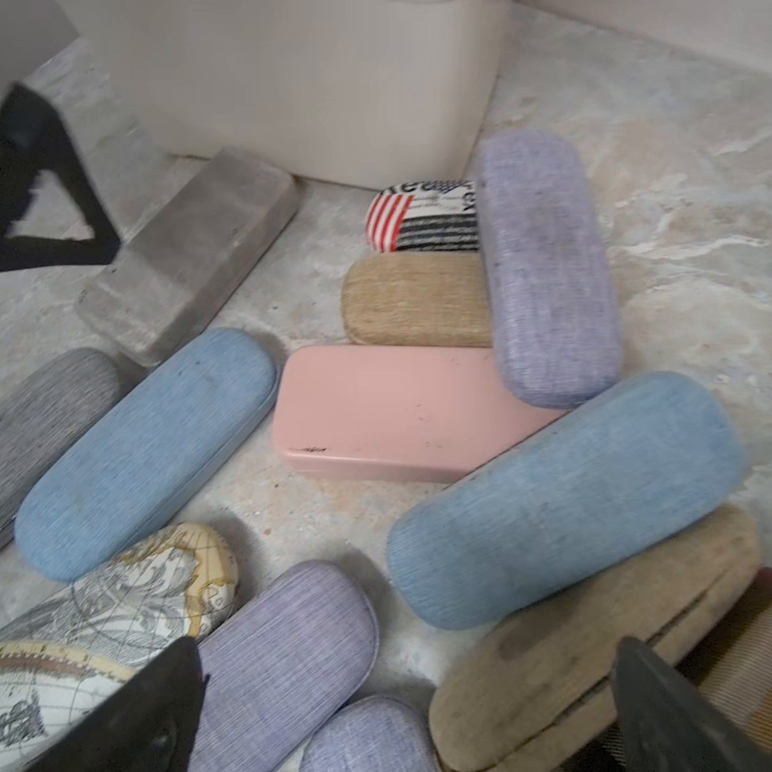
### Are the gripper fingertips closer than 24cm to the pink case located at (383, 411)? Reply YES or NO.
YES

